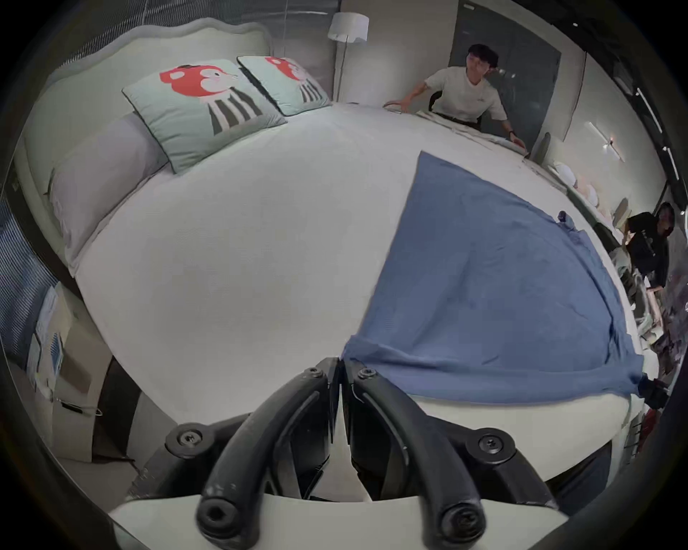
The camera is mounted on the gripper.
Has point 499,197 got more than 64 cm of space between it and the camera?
No.
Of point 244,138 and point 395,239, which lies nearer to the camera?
Point 395,239.
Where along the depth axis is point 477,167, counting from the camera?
Around 43.8 cm.
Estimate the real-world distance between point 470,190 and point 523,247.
Around 15.1 cm.
